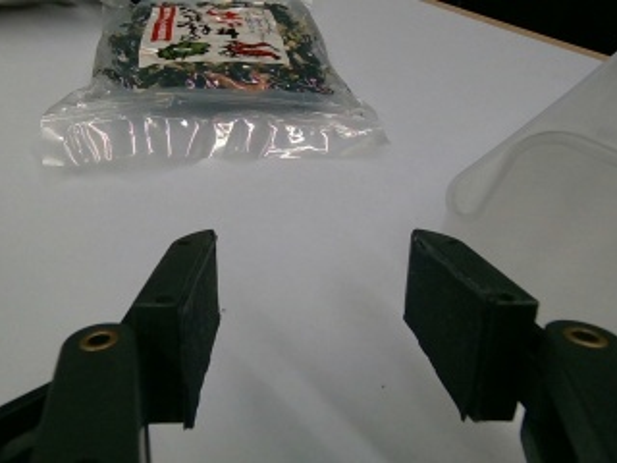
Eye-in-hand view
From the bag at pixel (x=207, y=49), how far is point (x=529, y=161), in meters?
Straight line: 0.235 m.

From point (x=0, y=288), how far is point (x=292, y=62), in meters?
Straight line: 0.213 m.

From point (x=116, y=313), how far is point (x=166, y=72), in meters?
Straight line: 0.162 m.

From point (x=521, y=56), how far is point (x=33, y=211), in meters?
Straight line: 0.373 m.

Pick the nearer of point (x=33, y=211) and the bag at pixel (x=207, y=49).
It looks like point (x=33, y=211) is nearer.

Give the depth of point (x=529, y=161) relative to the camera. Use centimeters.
About 10.7 cm from the camera.

